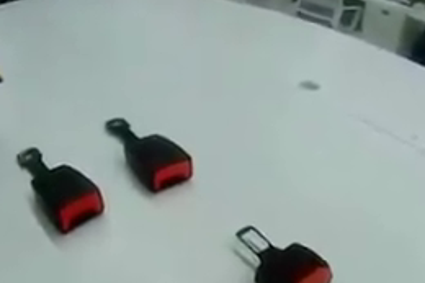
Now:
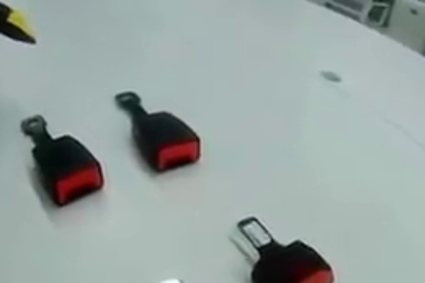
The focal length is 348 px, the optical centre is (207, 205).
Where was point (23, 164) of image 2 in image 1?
[24, 196]
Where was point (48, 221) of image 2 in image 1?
[54, 248]
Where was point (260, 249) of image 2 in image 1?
[260, 254]
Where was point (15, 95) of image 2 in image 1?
[4, 129]
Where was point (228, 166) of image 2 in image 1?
[220, 180]
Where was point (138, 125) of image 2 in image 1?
[130, 149]
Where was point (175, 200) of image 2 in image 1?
[174, 217]
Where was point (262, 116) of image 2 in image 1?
[247, 130]
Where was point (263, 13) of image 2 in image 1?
[238, 30]
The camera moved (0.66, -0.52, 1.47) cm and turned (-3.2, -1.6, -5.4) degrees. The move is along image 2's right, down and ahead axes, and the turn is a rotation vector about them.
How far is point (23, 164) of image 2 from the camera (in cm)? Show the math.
In image 1: (24, 196)
Lens distortion: too large to triangulate
Depth by eye ≈ 32.4 cm
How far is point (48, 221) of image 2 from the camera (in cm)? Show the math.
In image 1: (54, 248)
Lens distortion: too large to triangulate
Depth by eye ≈ 27.7 cm
